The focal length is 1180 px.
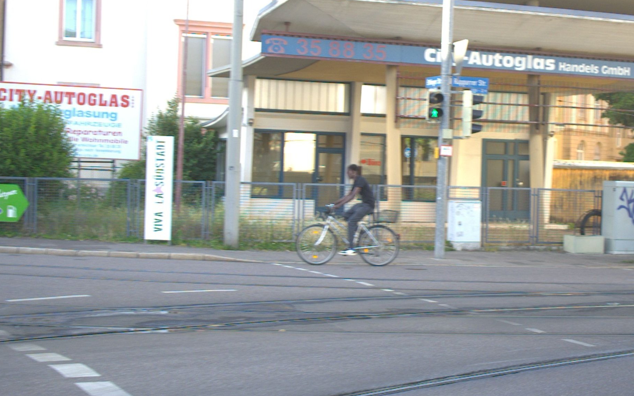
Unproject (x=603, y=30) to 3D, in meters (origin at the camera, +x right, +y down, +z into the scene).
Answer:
(6.01, -3.48, 24.80)

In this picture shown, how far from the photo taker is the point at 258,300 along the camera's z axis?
1390cm

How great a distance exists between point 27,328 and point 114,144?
23.5m

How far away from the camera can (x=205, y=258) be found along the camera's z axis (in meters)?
21.0

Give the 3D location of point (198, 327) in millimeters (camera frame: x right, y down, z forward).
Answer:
(-1151, 1254, 11509)

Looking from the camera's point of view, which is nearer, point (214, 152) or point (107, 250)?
point (107, 250)

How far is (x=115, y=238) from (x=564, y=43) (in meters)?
10.3

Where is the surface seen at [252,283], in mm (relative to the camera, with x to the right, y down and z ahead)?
(-875, 1147, 16074)

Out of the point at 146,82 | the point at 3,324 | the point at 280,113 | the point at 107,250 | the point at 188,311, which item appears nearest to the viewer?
the point at 3,324

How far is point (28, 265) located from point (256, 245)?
6.27 m

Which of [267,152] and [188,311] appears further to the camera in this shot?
[267,152]

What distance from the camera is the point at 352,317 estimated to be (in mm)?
12557

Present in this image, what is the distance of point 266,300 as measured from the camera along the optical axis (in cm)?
1391

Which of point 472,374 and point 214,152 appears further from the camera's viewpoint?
point 214,152

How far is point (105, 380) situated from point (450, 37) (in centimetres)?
1748

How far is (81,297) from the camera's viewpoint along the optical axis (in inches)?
532

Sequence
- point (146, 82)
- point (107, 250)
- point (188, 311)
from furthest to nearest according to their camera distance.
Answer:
point (146, 82) > point (107, 250) > point (188, 311)

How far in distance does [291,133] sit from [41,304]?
22.8 m

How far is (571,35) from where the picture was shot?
81.9ft

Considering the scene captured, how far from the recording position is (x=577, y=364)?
32.7ft

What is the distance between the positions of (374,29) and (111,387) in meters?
16.8

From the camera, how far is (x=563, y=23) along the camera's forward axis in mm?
24396

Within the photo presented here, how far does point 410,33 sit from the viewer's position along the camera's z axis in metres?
24.2
